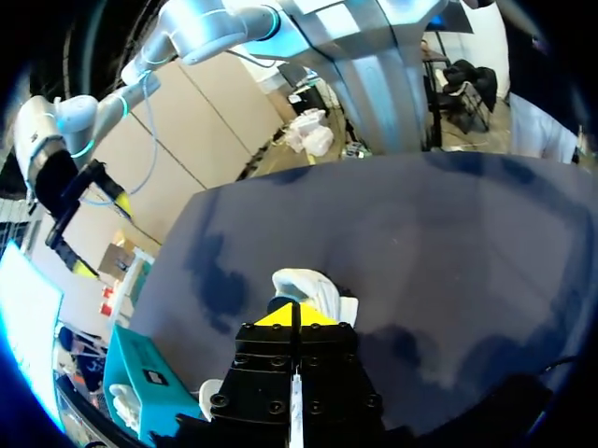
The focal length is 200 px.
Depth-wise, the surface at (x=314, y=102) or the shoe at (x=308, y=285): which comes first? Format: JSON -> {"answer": "shoe at (x=308, y=285)"}
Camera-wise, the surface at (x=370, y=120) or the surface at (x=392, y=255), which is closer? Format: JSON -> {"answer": "surface at (x=392, y=255)"}
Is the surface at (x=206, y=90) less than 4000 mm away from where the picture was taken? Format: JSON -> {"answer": true}
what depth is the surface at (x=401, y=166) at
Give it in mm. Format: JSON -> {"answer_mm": 357}
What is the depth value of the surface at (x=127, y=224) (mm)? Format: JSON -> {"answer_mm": 1461}
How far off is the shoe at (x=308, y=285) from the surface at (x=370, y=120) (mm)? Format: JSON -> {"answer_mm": 664}
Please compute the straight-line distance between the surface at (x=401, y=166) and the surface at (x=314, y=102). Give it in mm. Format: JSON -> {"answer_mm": 2412}
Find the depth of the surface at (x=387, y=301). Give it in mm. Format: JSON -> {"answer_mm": 239}
